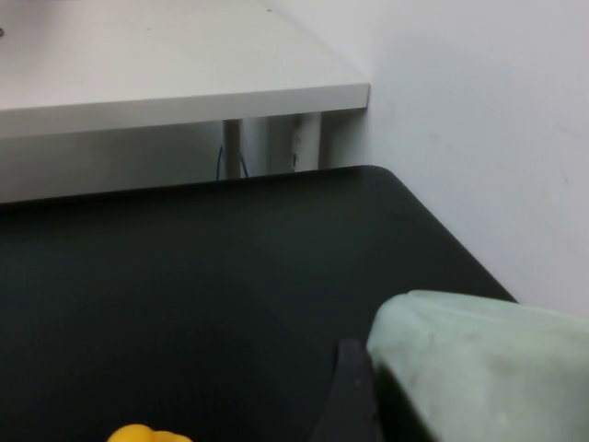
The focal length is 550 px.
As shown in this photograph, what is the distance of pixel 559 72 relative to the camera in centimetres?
42.9

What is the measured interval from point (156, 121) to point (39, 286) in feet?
0.866

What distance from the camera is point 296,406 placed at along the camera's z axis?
402 millimetres

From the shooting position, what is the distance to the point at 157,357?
43.5 centimetres

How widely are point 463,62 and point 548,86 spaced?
11.3cm

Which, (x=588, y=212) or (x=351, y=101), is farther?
(x=351, y=101)

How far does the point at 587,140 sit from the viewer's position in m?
0.417

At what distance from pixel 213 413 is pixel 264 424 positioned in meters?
0.038

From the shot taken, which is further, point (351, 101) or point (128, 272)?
point (351, 101)

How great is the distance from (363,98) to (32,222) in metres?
0.435

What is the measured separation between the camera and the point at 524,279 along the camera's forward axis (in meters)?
0.511

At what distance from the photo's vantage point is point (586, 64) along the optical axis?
0.406 m

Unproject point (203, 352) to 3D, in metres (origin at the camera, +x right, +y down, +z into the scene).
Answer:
(-0.066, 0.099, 0.442)

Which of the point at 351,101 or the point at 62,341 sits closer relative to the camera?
the point at 62,341

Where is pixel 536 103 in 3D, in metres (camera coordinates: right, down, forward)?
(0.203, -0.101, 0.457)

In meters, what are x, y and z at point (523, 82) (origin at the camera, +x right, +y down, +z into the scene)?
(0.196, -0.120, 0.466)

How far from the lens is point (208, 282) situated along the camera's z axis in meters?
0.513

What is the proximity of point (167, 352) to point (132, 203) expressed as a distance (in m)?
0.234

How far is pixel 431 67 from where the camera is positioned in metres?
0.590

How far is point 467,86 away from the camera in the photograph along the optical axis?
0.536 metres

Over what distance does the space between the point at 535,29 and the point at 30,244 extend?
49.2 cm
